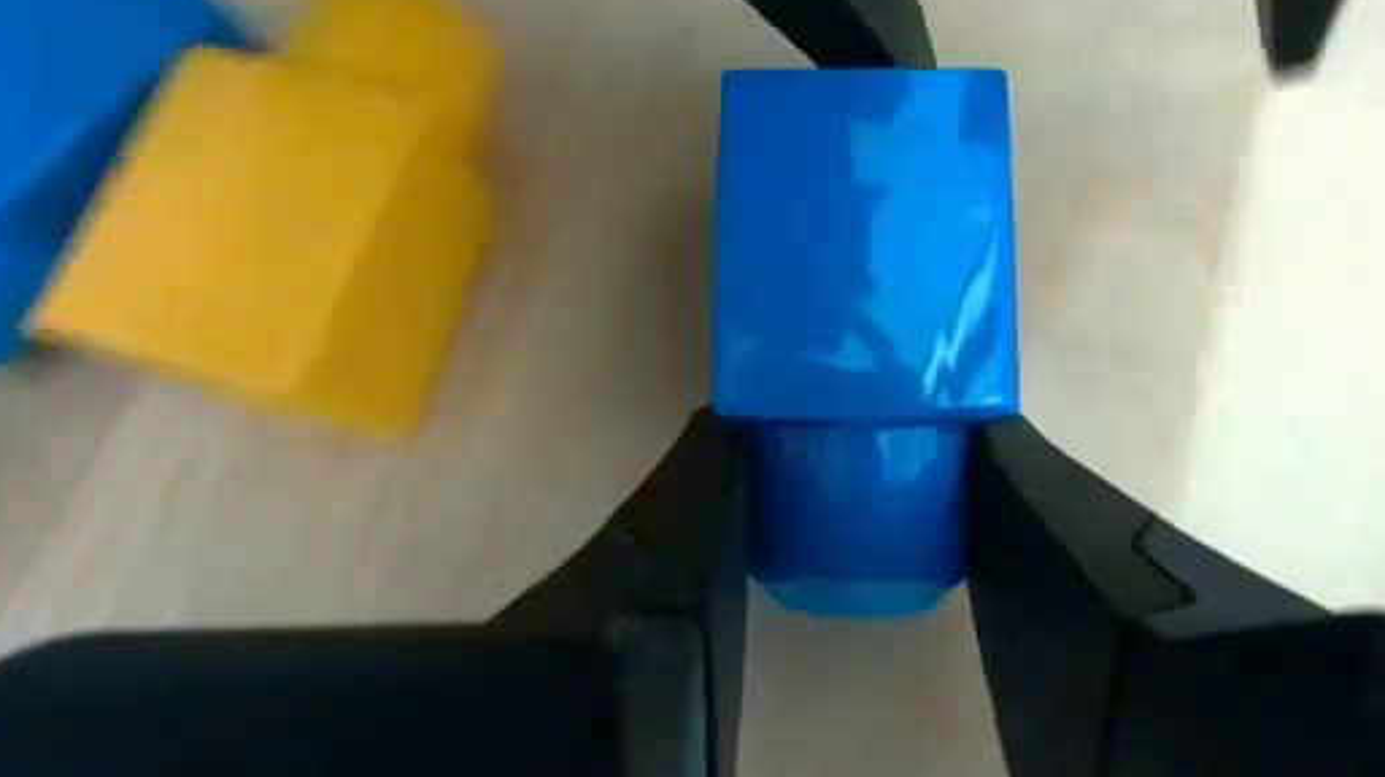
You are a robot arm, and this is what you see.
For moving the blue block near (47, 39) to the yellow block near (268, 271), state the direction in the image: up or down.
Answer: Down
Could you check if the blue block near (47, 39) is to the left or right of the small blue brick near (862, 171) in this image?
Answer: Left
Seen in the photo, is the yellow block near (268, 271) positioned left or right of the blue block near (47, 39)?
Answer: Right
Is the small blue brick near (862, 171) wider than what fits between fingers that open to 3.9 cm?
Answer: Nope
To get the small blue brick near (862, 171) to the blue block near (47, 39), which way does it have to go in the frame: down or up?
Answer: Up
